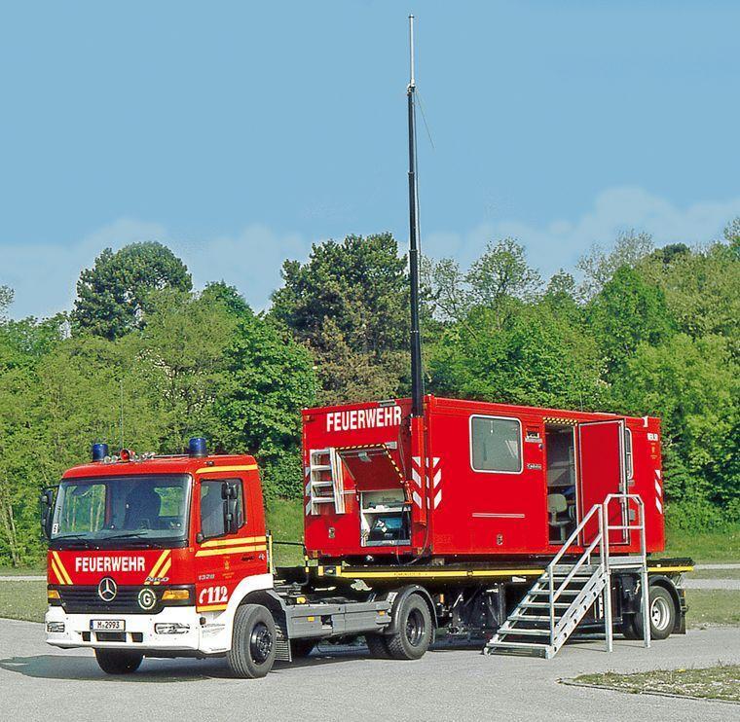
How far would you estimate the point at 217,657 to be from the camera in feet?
63.2

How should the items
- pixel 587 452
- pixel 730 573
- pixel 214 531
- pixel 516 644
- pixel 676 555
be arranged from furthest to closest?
pixel 676 555
pixel 730 573
pixel 587 452
pixel 516 644
pixel 214 531

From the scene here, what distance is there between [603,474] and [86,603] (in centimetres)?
993

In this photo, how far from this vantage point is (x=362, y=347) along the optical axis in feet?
261

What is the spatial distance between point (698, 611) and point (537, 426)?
857cm

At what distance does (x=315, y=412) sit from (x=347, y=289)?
58532mm

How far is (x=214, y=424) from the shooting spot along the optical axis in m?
73.3

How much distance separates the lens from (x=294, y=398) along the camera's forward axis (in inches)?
2837

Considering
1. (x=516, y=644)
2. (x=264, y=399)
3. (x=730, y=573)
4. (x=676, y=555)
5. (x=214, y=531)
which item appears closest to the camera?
(x=214, y=531)

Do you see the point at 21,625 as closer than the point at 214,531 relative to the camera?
No

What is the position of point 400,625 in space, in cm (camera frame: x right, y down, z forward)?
(43, 374, 1883)

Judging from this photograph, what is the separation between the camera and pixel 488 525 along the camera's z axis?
20.5 metres

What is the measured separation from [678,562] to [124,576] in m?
10.9

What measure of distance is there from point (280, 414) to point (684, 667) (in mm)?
55677

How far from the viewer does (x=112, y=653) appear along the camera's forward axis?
17.8 meters

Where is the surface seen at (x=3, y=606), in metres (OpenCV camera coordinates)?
(-8.74, 5.86, 31.77)

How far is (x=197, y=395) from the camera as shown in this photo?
7706 cm

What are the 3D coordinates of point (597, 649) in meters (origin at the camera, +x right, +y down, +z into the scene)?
(3.45, 4.38, 20.20)

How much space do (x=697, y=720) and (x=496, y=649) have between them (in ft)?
23.5

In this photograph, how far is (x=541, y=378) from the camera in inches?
2756

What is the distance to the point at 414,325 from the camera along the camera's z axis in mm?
20578

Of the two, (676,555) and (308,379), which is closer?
(676,555)

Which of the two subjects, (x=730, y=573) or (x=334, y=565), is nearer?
(x=334, y=565)
